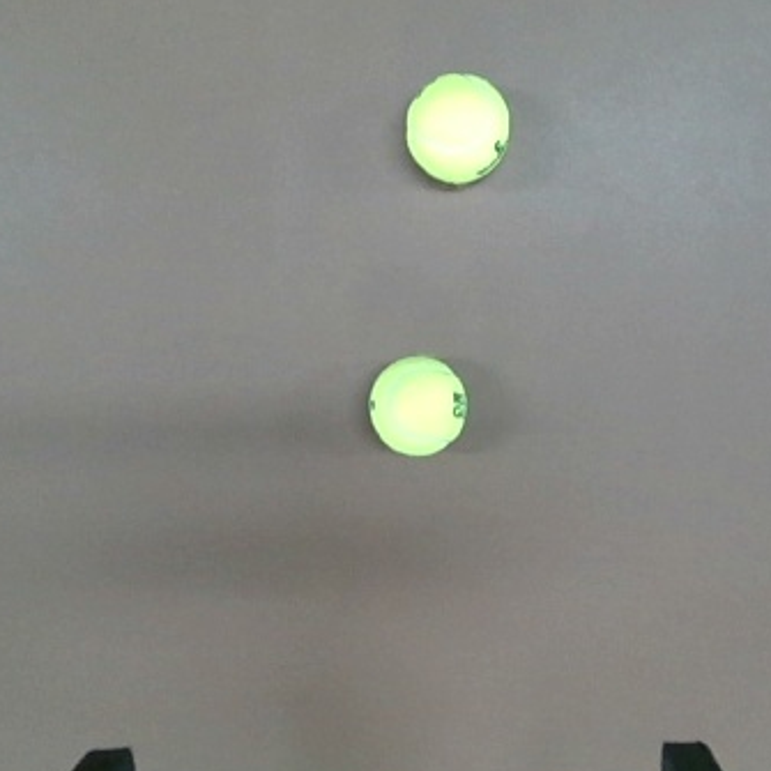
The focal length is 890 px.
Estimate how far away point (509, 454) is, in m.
0.654
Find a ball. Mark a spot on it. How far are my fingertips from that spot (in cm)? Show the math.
Where the fingertips would meet: at (400, 760), depth ≈ 16.4 cm
Ball: at (461, 116), depth ≈ 55.4 cm
Forward = object depth - fingertip depth = 55.4 - 16.4 = 39.0 cm
Right of the fingertips ≈ 1.3 cm
Down from the fingertips ≈ -25.9 cm
Distance = √(forward² + right² + down²) = √(39.0² + 1.3² + (-25.9)²) = 46.8 cm
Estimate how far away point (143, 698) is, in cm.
70.4
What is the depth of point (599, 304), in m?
0.630
